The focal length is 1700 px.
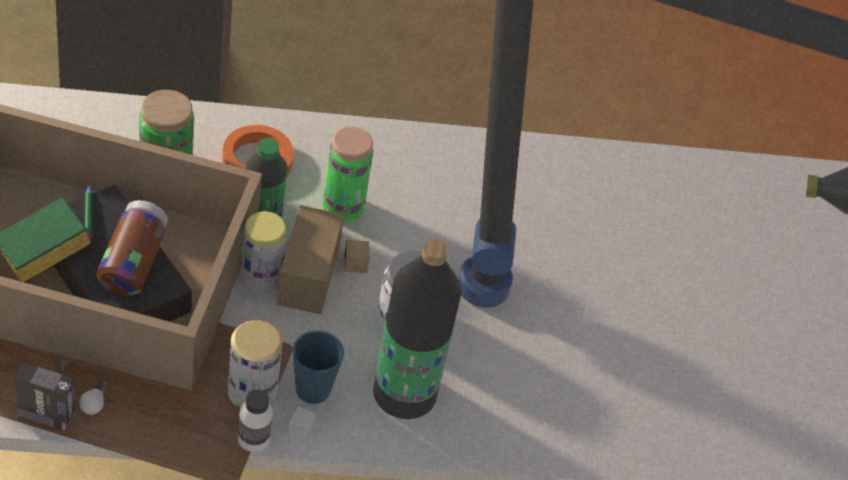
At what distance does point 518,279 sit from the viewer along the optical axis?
247.9cm

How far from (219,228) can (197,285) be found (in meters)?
0.110

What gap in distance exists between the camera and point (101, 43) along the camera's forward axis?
3.441 meters

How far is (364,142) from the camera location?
94.88 inches

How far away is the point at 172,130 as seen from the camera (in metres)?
2.426

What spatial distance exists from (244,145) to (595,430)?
694 millimetres

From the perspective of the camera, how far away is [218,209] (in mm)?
2444

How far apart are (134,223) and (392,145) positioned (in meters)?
0.486

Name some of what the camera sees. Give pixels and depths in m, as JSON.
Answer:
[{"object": "cup", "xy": [316, 365], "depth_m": 2.306}, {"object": "box", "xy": [45, 396], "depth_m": 2.169}]

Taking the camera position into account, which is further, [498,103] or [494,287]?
[494,287]

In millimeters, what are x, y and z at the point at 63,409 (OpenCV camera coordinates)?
(-461, 217, 2179)

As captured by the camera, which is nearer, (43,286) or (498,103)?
(498,103)

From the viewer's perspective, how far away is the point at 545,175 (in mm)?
2618

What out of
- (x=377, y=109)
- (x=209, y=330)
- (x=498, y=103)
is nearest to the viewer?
(x=498, y=103)

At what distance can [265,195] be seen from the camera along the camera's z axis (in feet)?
7.972

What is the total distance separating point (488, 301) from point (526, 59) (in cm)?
44.8

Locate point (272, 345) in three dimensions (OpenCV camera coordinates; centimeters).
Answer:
(-19.5, 13.6, 219.6)

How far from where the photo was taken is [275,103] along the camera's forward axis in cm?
392.9
